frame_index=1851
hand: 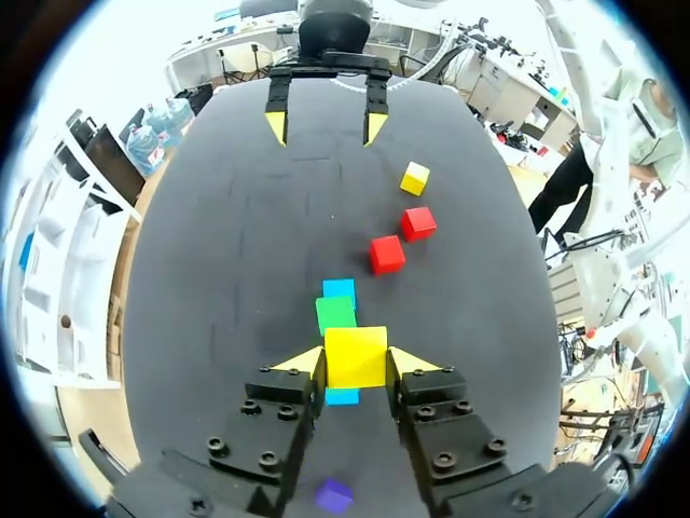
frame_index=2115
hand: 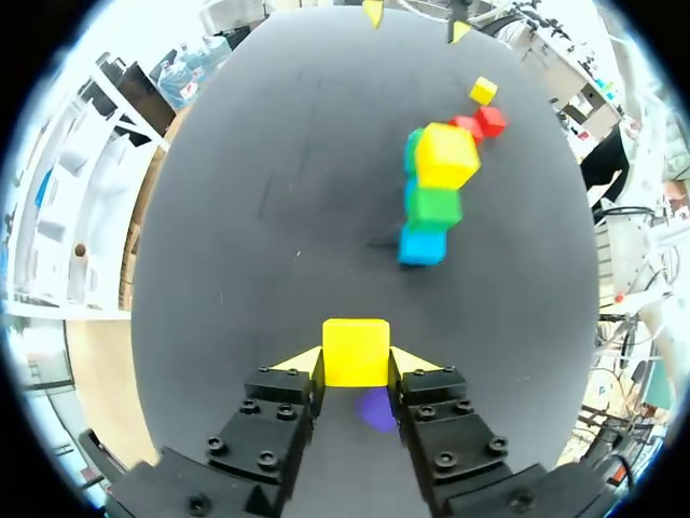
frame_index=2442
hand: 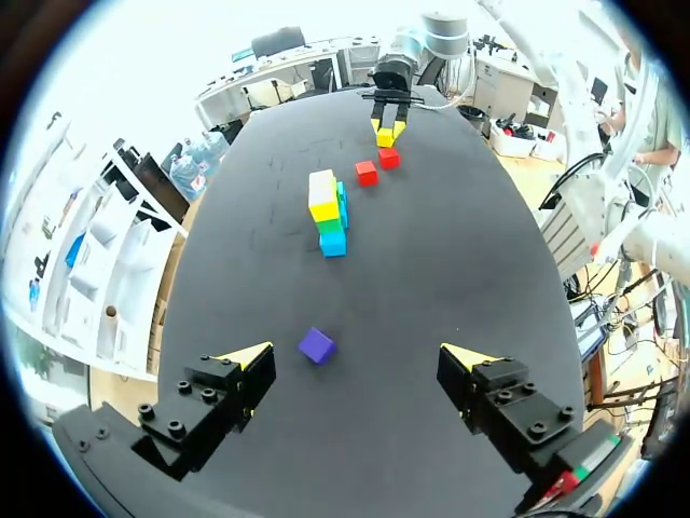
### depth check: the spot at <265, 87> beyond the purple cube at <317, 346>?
yes

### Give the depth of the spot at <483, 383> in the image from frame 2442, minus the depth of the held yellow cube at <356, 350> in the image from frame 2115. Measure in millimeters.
-46 mm

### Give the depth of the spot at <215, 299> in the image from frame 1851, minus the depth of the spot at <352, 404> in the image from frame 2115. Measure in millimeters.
52 mm

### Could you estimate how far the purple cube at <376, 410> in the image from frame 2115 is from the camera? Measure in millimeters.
about 154 mm

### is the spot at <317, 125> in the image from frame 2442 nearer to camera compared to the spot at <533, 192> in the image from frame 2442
yes

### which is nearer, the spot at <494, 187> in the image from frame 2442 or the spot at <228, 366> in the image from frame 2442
the spot at <228, 366> in the image from frame 2442

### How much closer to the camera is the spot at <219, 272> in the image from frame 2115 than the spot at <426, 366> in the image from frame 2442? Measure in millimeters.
41 mm

